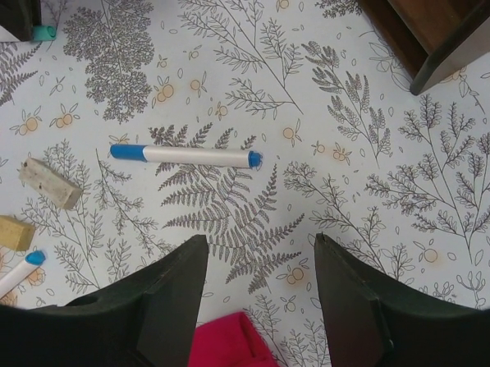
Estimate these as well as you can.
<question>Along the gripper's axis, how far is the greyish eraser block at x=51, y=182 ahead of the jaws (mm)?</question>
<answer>99 mm in the pointing direction.</answer>
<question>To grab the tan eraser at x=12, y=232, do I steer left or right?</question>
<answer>Left, I think.</answer>
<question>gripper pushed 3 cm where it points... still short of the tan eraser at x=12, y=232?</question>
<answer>yes</answer>
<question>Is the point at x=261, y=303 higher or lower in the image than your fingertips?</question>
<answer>In the image, the point at x=261, y=303 appears lower than the fingertips.</answer>
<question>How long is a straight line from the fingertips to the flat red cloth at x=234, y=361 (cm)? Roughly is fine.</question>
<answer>About 12 cm straight-line.</answer>
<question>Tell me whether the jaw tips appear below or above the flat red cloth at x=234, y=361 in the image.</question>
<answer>In the image, the jaw tips are above the flat red cloth at x=234, y=361.</answer>
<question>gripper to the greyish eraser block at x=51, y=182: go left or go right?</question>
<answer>Left, that's it.</answer>
